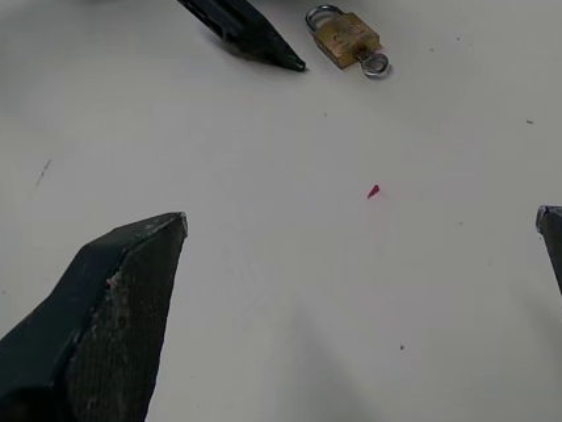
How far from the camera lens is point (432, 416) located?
5.81 inches

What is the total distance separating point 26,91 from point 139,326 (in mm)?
228

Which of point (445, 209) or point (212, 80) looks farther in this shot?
point (212, 80)

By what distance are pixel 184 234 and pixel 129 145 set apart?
128 mm

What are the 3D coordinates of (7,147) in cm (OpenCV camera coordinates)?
(-12.8, -3.0, 24.7)

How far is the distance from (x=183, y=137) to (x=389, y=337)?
123mm

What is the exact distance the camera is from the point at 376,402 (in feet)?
0.510

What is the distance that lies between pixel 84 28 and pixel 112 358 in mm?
256

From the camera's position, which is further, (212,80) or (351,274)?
(212,80)

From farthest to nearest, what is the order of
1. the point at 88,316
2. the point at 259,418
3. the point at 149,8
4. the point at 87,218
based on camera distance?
the point at 149,8
the point at 87,218
the point at 259,418
the point at 88,316

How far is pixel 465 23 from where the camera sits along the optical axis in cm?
22.7

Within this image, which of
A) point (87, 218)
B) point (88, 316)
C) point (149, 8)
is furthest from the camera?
point (149, 8)

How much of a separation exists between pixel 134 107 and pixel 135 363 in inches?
7.28

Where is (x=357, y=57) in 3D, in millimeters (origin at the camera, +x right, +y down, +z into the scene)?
(35, -70, 230)

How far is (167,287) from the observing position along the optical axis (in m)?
0.093

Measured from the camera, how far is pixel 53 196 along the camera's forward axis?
0.742ft

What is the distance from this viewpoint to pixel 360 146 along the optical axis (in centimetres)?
20.7

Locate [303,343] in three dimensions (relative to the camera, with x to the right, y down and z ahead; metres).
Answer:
(0.008, 0.043, 0.171)

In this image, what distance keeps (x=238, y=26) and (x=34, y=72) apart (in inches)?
4.55

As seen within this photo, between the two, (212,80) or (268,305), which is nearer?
(268,305)

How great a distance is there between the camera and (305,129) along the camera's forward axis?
21.7 cm

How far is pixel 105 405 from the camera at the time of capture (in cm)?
6.8

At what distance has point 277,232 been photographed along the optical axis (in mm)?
194
